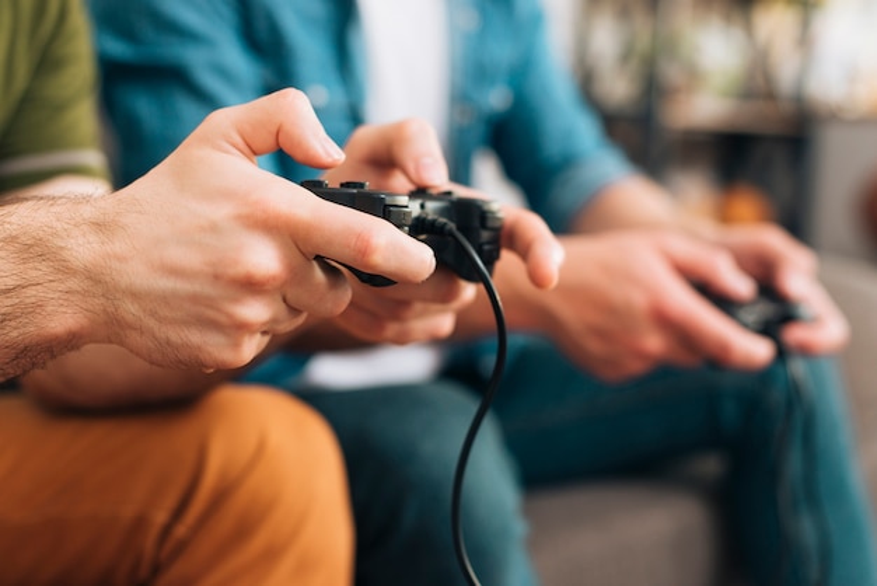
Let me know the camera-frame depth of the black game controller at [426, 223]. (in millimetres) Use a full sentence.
Along the camera's viewing axis, the black game controller at [426, 223] is 794 mm out.
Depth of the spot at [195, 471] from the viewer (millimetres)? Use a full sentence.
The estimated depth of the spot at [195, 471] from the camera is 940 mm.
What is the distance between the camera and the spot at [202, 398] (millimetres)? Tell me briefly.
The spot at [202, 398] sits 980 mm from the camera.
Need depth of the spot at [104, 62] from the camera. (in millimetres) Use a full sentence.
The camera is separated from the spot at [104, 62] by 1145 mm.
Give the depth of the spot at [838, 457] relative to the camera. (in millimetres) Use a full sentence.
Seen from the camera, the spot at [838, 457] lies at a depth of 1175 mm.
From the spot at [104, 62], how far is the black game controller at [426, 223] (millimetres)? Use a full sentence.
The spot at [104, 62] and the black game controller at [426, 223] are 475 mm apart.
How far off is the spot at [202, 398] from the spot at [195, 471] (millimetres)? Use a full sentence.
Between the spot at [195, 471] and the spot at [202, 398], the distance is 63 mm.
